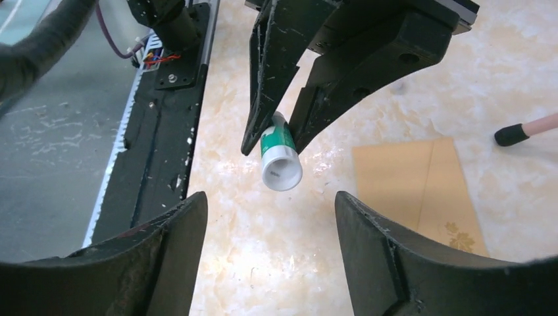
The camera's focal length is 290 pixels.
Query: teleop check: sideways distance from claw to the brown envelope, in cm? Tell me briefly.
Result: 14.7 cm right, more or less.
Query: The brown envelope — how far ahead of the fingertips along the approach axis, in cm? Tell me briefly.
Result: 9.4 cm from the fingertips.
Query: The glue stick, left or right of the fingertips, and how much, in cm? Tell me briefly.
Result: Roughly 0.5 cm right for the glue stick.
